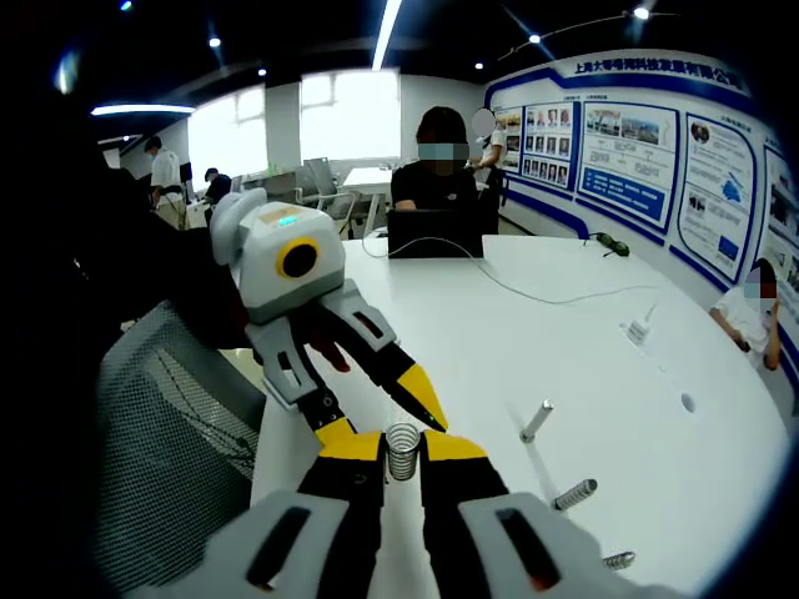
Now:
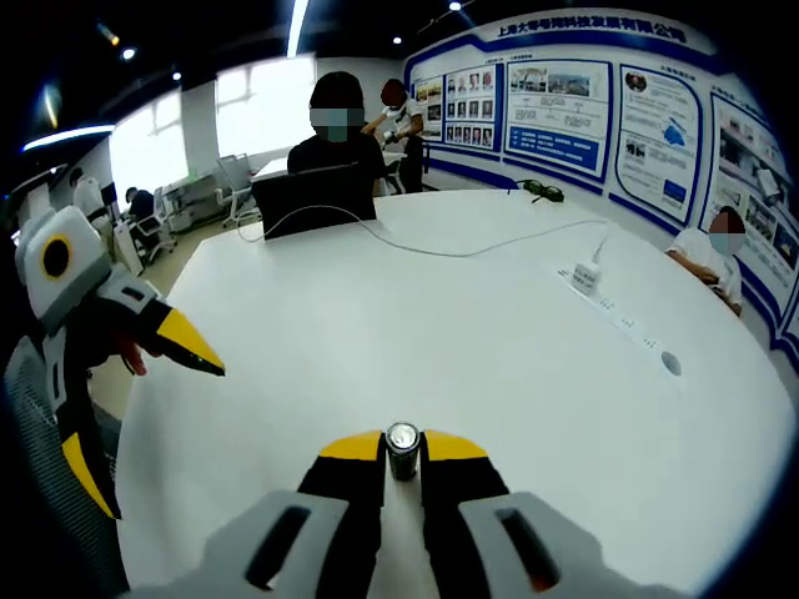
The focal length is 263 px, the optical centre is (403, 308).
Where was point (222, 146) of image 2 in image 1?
[304, 146]
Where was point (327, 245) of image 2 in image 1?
[448, 275]
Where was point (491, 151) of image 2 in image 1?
[565, 190]
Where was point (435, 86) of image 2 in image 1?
[514, 117]
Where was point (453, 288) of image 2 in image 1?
[548, 328]
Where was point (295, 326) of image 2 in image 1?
[440, 339]
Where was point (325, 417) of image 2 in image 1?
[473, 403]
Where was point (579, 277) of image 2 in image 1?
[633, 331]
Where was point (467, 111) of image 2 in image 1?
[545, 146]
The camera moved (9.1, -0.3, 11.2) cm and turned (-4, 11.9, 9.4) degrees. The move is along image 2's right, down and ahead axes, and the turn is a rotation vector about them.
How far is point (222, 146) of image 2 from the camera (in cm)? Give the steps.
In image 1: (304, 146)
Lens distortion: too large to triangulate
Depth by eye: about 285.5 cm
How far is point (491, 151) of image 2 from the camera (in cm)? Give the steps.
In image 1: (565, 190)
Lens distortion: too large to triangulate
Depth by eye: about 245.2 cm
